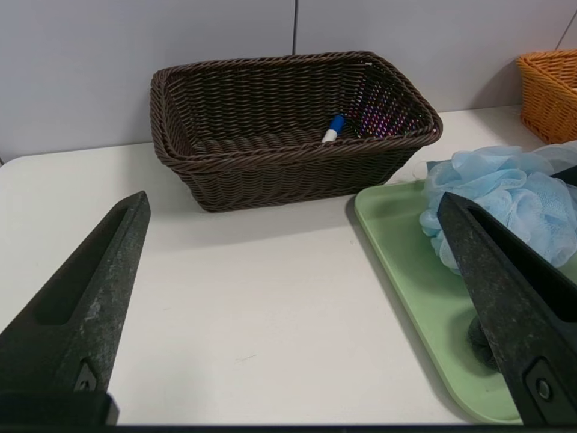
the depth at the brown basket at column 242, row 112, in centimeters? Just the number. 52
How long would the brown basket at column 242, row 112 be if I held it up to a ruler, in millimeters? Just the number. 290
